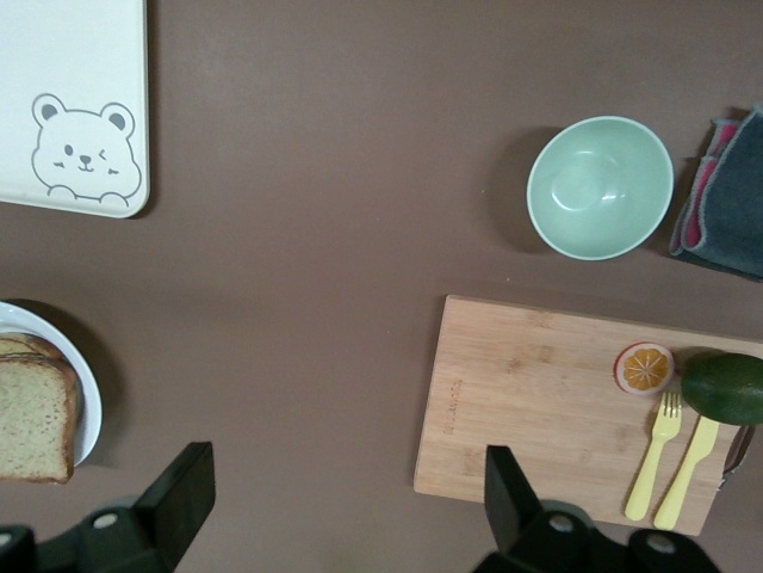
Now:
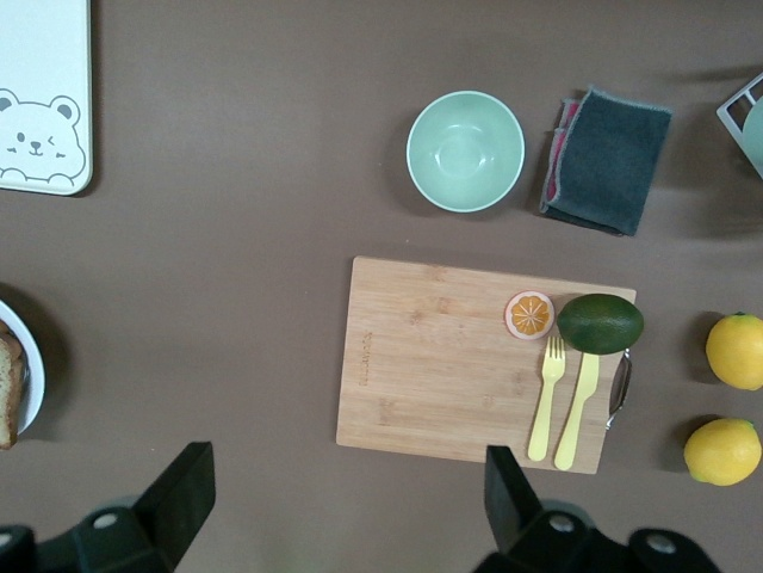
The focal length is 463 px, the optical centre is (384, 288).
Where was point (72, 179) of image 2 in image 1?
[126, 199]
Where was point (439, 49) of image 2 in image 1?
[566, 54]
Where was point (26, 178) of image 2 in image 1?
[76, 196]
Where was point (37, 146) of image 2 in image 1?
[87, 160]
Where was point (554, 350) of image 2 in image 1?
[670, 408]
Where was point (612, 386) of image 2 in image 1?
[730, 447]
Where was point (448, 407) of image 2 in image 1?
[541, 460]
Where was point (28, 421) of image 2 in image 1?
[84, 453]
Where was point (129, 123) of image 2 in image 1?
[190, 135]
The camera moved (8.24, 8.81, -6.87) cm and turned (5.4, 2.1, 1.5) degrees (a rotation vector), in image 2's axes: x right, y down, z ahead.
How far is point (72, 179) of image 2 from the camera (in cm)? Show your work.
Same point in image 1: (126, 199)
Lens distortion: small
Corrected for the turn = (126, 199) rotated by (-5.4, -2.1, -1.5) degrees = (105, 249)
Parallax in y = 249 - 179 = 70 px
Pixels from centre = 249 - 288 = -39 px
Depth = (focal length * move down - pixels from centre * move ahead) / parallax = (463 * 8.81 - (-39) * (-6.87)) / 70 = (4079.03 - 267.93) / 70 = 3811.1 / 70 = 54.4 cm
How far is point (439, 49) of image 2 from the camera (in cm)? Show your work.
Same point in image 1: (566, 54)
Lens distortion: small
Corrected for the turn = (566, 54) rotated by (-5.4, -2.1, -1.5) degrees = (534, 105)
Parallax in x = 534 - 439 = 95 px
Pixels from centre = 534 - 384 = 150 px
Depth = (focal length * move right - pixels from centre * move ahead) / parallax = (463 * 8.24 - 150 * (-6.87)) / 95 = (3815.12 - (-1030.5)) / 95 = 4845.62 / 95 = 51.0 cm
